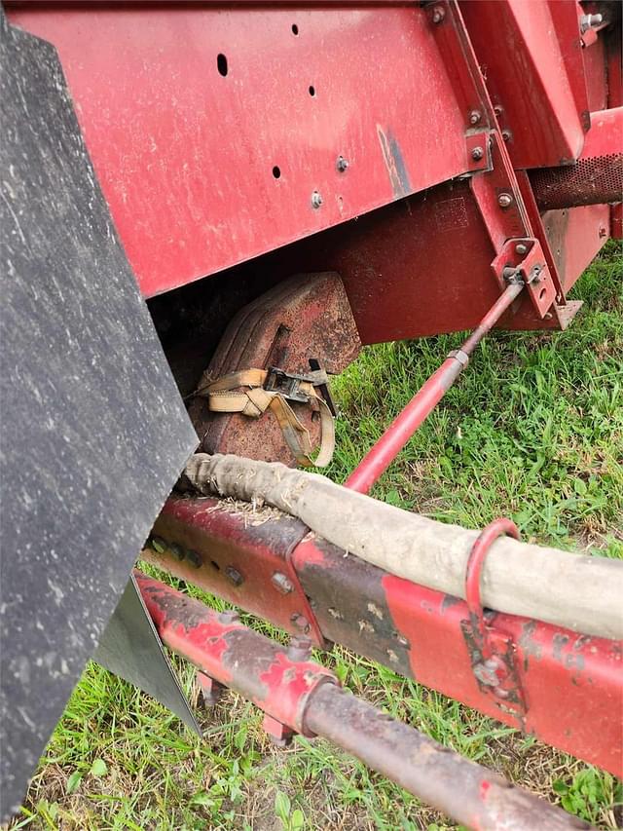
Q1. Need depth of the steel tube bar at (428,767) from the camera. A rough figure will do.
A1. Roughly 111 cm

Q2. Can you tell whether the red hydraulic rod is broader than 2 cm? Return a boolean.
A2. True

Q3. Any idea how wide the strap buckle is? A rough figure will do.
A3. Roughly 5 cm

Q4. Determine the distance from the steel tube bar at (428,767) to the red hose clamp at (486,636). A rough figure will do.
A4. Roughly 16 cm

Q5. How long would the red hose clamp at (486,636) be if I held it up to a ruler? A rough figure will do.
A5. Roughly 20 cm

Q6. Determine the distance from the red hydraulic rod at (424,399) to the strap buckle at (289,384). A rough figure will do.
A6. Roughly 26 cm

